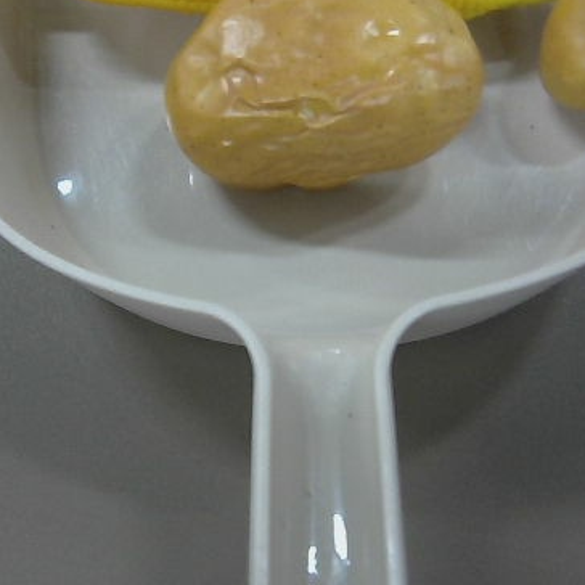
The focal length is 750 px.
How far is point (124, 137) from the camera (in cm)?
24.7
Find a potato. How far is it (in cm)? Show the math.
Position in the image: (322, 77)
Endpoints: (167, 81), (482, 75)
Size in the image = sqrt((482 - 167)**2 + (81 - 75)**2) = 315 px
Real size ~ 8.7 cm
Depth = focal length * real size / size in the image = 750 * 8.7 / 315 = 20.7 cm
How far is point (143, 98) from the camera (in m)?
0.25
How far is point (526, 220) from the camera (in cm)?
23.3
